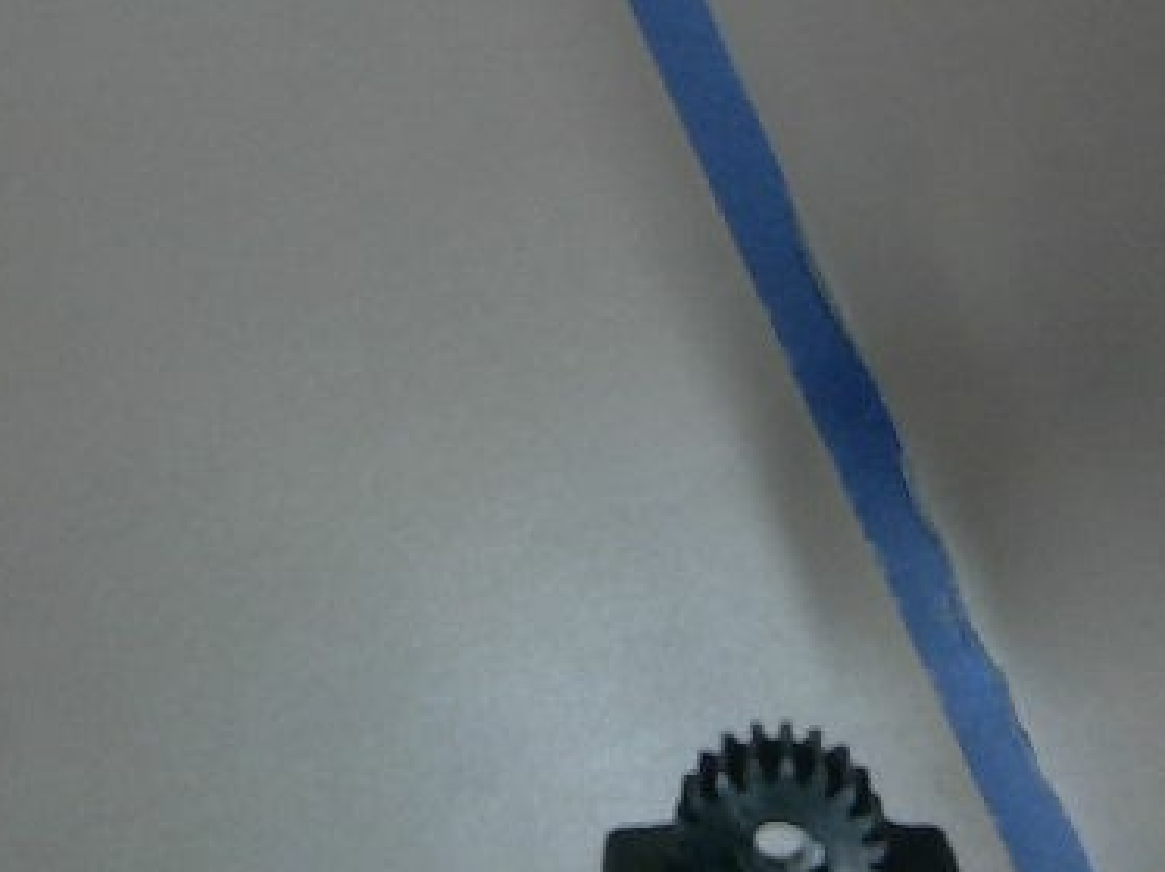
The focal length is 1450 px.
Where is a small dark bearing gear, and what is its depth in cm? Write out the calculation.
Location: (779, 826)
Edges: (679, 843), (882, 843)
Span in the image = 882 - 679 = 203 px
True span: about 2.2 cm
Depth = focal length * true span / span in the image = 1450 * 2.2 / 203 = 15.7 cm
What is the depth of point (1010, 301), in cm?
19.8
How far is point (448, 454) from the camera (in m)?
0.214
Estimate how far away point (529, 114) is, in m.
0.207
